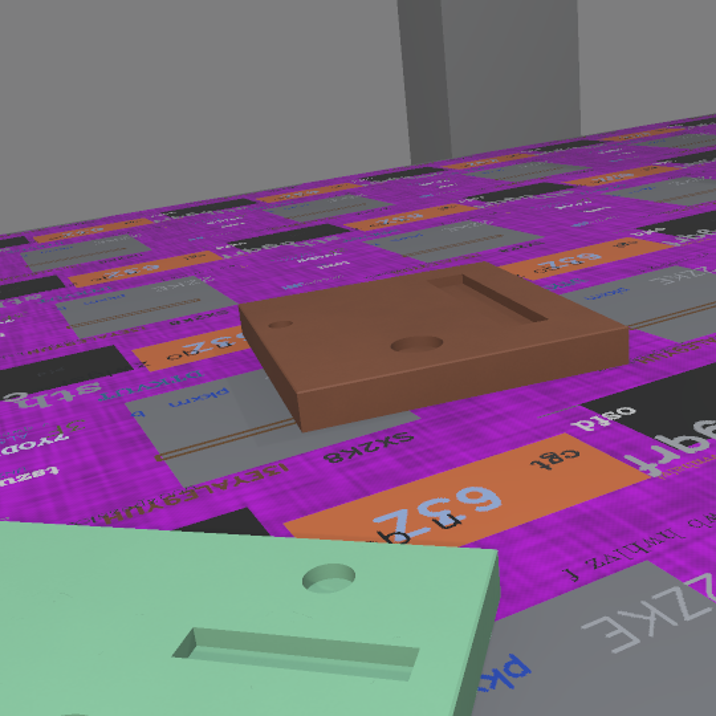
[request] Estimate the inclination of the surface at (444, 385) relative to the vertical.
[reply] 0°.
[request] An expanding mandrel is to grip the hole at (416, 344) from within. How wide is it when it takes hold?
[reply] 2 cm.
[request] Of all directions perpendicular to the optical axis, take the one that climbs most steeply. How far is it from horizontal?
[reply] 71°.
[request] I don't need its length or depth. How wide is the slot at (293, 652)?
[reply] 1 cm.
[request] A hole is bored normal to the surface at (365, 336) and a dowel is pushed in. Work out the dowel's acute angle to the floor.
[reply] 90°.
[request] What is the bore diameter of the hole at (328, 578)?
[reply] 1 cm.
